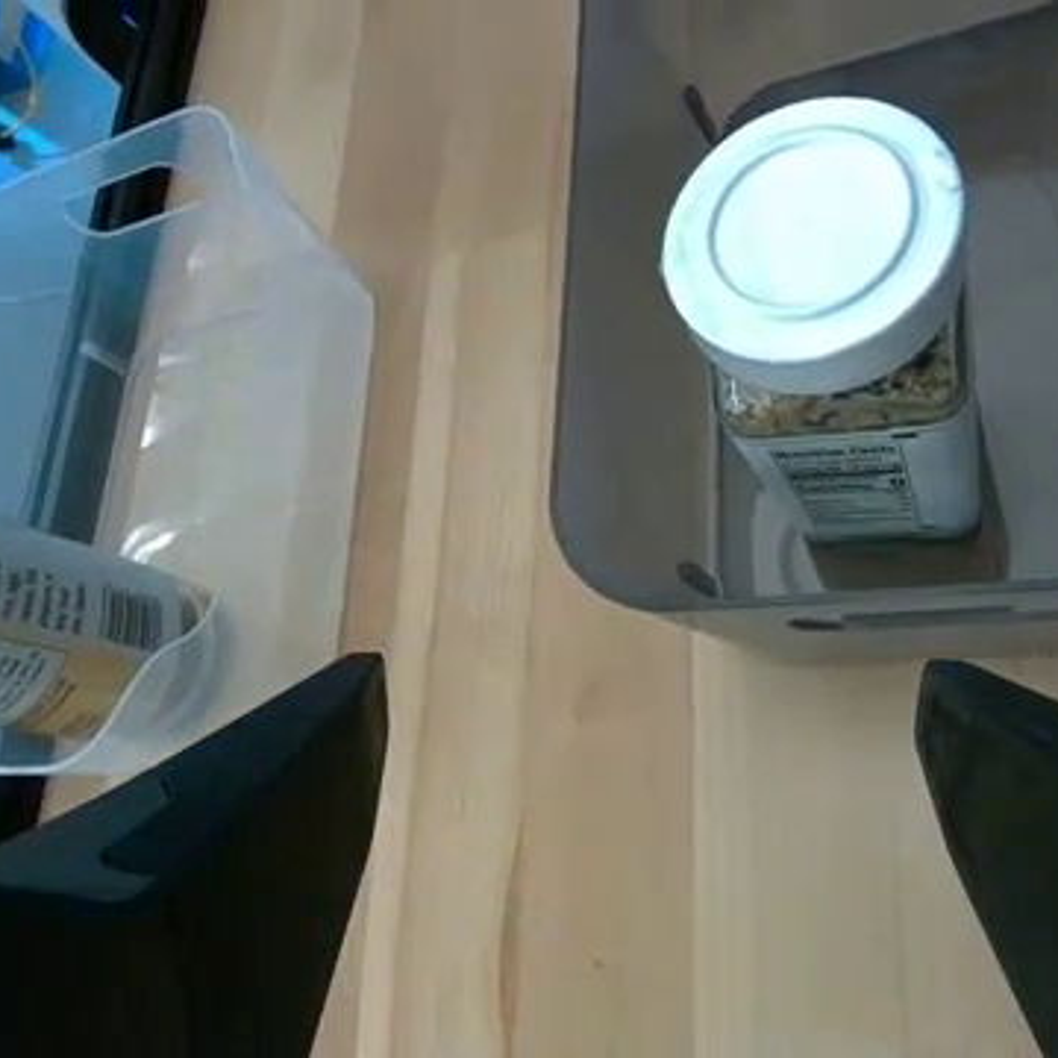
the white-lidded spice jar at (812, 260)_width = 4.1 cm
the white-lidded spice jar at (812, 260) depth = 14.2 cm
